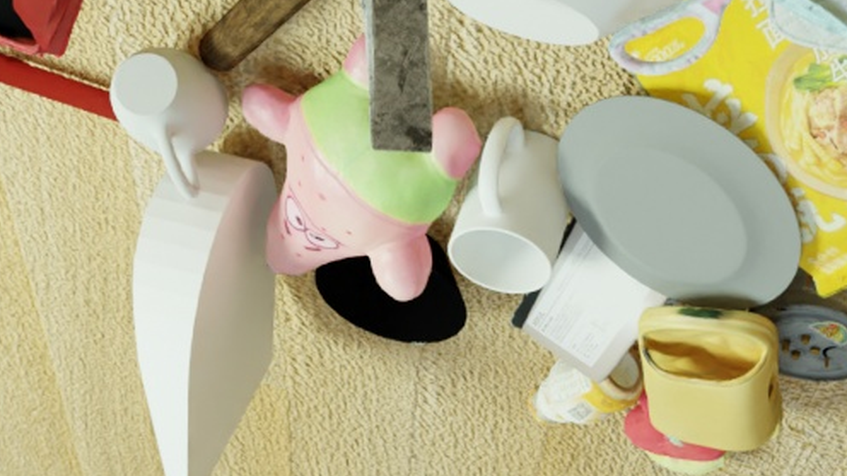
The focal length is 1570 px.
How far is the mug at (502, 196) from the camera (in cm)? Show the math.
Opposite edges: (545, 134), (488, 289)
Real size ≈ 11.5 cm
Apparent size = √((545 − 488)² + (289 − 134)²) = 165 px
Distance from the camera = focal length × real size ÷ apparent size = 1570 × 11.5 ÷ 165 = 109.4 cm
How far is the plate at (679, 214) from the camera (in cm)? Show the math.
Opposite edges: (571, 118), (785, 289)
Real size ≈ 18.0 cm
Apparent size = √((785 − 571)² + (289 − 118)²) = 274 px
Distance from the camera = focal length × real size ÷ apparent size = 1570 × 18.0 ÷ 274 = 103.1 cm
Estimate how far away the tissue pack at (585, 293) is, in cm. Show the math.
Opposite edges: (621, 268), (557, 358)
Real size ≈ 8.3 cm
Apparent size = √((621 − 557)² + (358 − 268)²) = 110 px
Distance from the camera = focal length × real size ÷ apparent size = 1570 × 8.3 ÷ 110 = 118.5 cm
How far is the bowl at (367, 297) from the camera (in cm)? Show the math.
Opposite edges: (326, 304), (452, 269)
Real size ≈ 10.3 cm
Apparent size = √((452 − 326)² + (304 − 269)²) = 131 px
Distance from the camera = focal length × real size ÷ apparent size = 1570 × 10.3 ÷ 131 = 123.4 cm
